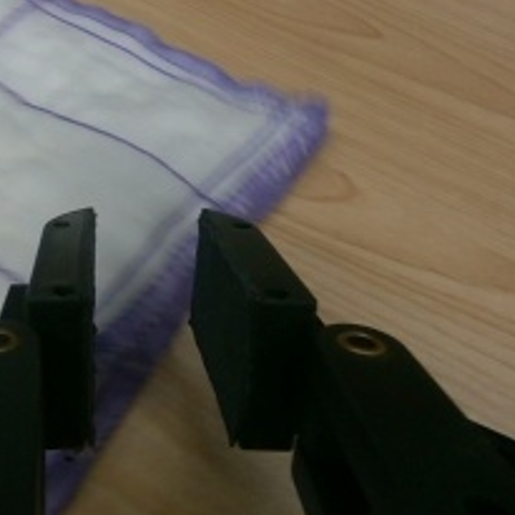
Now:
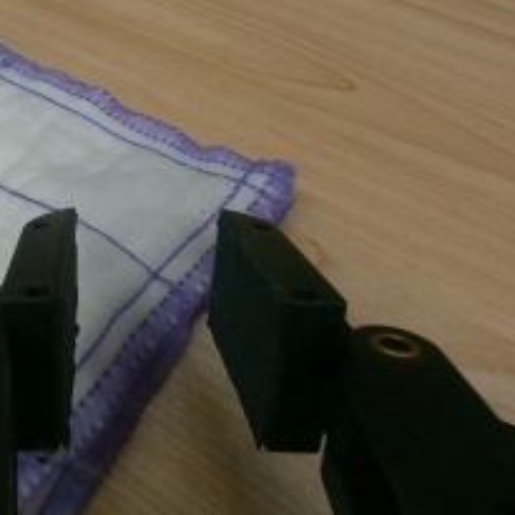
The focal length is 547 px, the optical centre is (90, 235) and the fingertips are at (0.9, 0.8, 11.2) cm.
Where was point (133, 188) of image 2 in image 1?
[177, 117]
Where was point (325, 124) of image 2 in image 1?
[353, 68]
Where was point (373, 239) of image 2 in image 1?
[397, 174]
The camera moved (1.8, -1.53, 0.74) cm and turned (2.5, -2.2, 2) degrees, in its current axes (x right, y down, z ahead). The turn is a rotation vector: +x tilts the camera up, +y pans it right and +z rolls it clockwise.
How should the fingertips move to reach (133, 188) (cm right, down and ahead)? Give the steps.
Same point in image 1: (177, 117)
Lens distortion: small
Corrected for the turn = (177, 117) rotated by (-2.5, 2.2, -2) degrees = (194, 138)
Disparity in x = 194 − 133 = 61 px
Pixels from centre = 194 − 90 = 104 px
Depth = (focal length × move right − pixels from centre × move ahead) ÷ disparity = (547 × 1.8 − 104 × 0.74) ÷ 61 = (984.6 − 76.96) ÷ 61 = 907.64 ÷ 61 = 14.9 cm
Right of the camera = (x − centre x) × depth ÷ focal length = (133 − 90) × 14.9 ÷ 547 = 1.2 cm
Down from the camera = (y − centre y) × depth ÷ focal length = (188 − 235) × 14.9 ÷ 547 = -1.3 cm
Offset = (right, down, depth) − fingertips = (1.2, -1.3, 14.9) − (0.9, 0.8, 11.2) = (0.3, -2.1, 3.7) cm
If I closed now, would that point be between the fingertips? no
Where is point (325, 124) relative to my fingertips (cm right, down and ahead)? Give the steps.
Same point in image 1: (353, 68)
Lens distortion: small
Corrected for the turn = (353, 68) rotated by (-2.5, 2.2, -2) degrees = (370, 81)
Disparity in x = 370 − 325 = 45 px
Pixels from centre = 370 − 90 = 280 px
Depth = (focal length × move right − pixels from centre × move ahead) ÷ disparity = (547 × 1.8 − 280 × 0.74) ÷ 45 = (984.6 − 207.2) ÷ 45 = 777.4 ÷ 45 = 17.3 cm
Right of the camera = (x − centre x) × depth ÷ focal length = (325 − 90) × 17.3 ÷ 547 = 7.4 cm
Down from the camera = (y − centre y) × depth ÷ focal length = (124 − 235) × 17.3 ÷ 547 = -3.5 cm
Offset = (right, down, depth) − fingertips = (7.4, -3.5, 17.3) − (0.9, 0.8, 11.2) = (6.5, -4.3, 6.1) cm
If I closed now, would that point be between the fingertips? no
